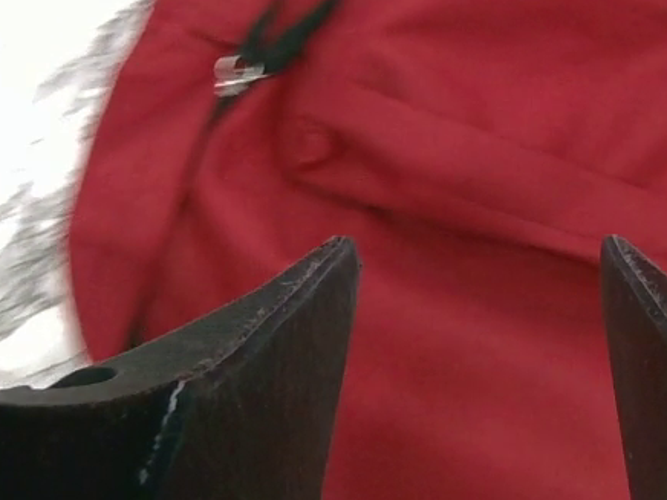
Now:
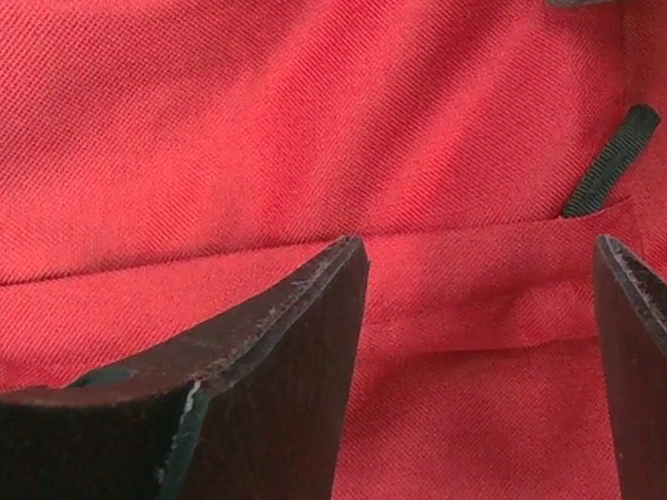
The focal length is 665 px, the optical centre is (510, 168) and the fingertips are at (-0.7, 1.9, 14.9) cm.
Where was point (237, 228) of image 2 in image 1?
[574, 148]
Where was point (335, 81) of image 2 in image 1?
out of view
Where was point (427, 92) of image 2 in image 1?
out of view
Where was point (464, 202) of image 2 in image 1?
out of view
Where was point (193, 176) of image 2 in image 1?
[565, 101]
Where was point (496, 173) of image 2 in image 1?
out of view
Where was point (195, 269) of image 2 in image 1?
[535, 158]
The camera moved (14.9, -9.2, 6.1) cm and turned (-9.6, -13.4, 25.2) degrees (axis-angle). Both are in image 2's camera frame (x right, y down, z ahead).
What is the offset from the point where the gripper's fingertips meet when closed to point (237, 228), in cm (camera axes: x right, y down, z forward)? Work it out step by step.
Match in image 1: (574, 148)
Lens distortion: small
Corrected for the turn = (574, 148) rotated by (9.6, 13.4, -25.2) degrees = (695, -29)
Shift in x = 695 - 237 = 458 px
Pixels from centre = 695 - 510 = 185 px
Depth = (focal length * move right - pixels from centre * move ahead) / shift = (665 * 14.9 - 185 * 6.1) / 458 = (9908.5 - 1128.5) / 458 = 8780 / 458 = 19.2 cm
Right of the camera = (x - centre x) * depth / focal length = (237 - 510) * 19.2 / 665 = -7.9 cm
Down from the camera = (y - centre y) * depth / focal length = (228 - 168) * 19.2 / 665 = 1.7 cm
Offset = (right, down, depth) - fingertips = (-7.9, 1.7, 19.2) - (-0.7, 1.9, 14.9) = (-7.2, -0.2, 4.3) cm
Between the fingers? no
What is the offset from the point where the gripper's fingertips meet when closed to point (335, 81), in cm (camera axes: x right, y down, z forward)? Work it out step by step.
Match in image 1: out of view, so can't triangulate
Estimated depth ~ 18.6 cm
Right of the camera = (x - centre x) * depth / focal length = (335 - 510) * 18.6 / 665 = -4.9 cm
Down from the camera = (y - centre y) * depth / focal length = (81 - 168) * 18.6 / 665 = -2.4 cm
Offset = (right, down, depth) - fingertips = (-4.9, -2.4, 18.6) - (-0.7, 1.9, 14.9) = (-4.2, -4.3, 3.7) cm
Between the fingers? no
